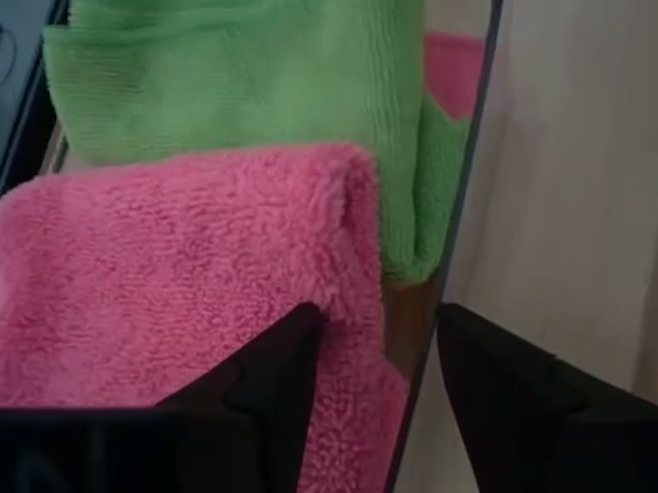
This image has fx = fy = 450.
* **lens-to-spot at pixel column 579, row 154 distance:** 16.9 centimeters
* **d(the spot at pixel column 285, row 384, the spot at pixel column 328, row 107):** 8.7 centimeters
* **foreground pick, the spot at pixel column 328, row 107 vs the spot at pixel column 513, row 126:** the spot at pixel column 328, row 107
